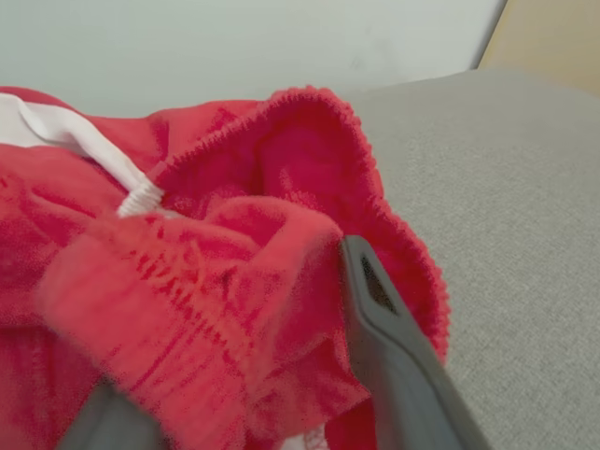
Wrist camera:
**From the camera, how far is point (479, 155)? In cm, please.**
37.1

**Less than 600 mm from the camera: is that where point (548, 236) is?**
yes

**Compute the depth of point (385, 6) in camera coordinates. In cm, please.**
77.8

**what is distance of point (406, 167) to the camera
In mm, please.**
335

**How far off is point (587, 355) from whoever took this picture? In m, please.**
0.216

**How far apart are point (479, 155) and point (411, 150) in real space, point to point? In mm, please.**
58

